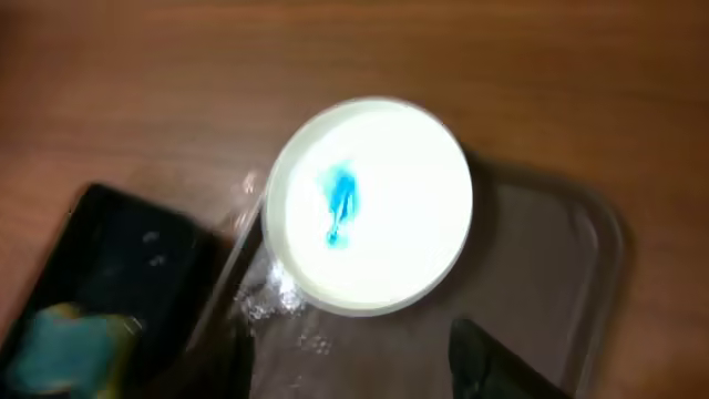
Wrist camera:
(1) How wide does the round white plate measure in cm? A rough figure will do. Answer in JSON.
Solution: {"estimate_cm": 19}
